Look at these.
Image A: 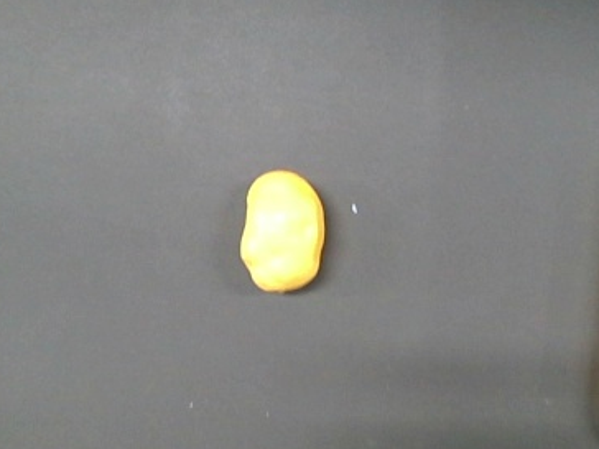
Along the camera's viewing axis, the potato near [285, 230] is 0.497 metres out.
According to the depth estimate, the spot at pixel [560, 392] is 0.520 metres from the camera.
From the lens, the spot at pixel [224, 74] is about 0.531 metres away.
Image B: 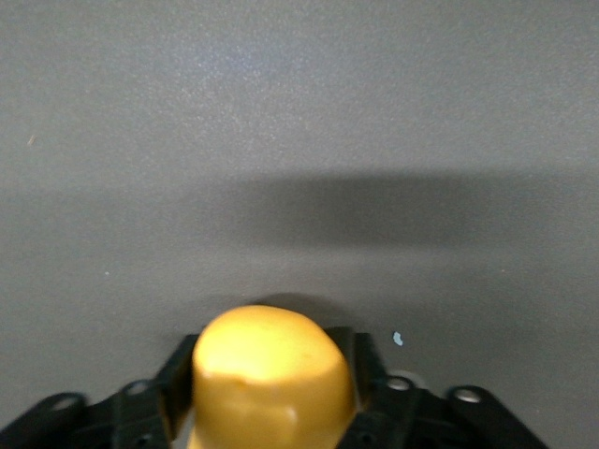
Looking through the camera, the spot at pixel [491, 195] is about 0.141 metres away.
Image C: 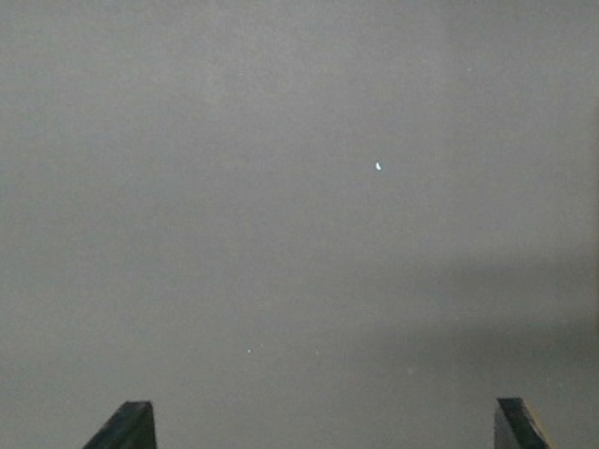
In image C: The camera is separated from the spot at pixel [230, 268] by 0.570 metres.
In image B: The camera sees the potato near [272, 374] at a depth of 0.116 metres.
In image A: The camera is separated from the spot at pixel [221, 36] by 0.530 metres.
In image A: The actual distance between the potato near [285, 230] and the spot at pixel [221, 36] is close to 0.166 metres.
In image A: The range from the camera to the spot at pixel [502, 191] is 0.517 metres.
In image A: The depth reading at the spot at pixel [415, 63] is 0.518 metres.
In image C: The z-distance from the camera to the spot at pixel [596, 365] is 0.539 metres.
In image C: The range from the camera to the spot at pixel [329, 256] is 0.556 metres.
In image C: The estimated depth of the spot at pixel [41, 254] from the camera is 0.593 metres.
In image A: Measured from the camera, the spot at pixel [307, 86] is 0.526 metres away.
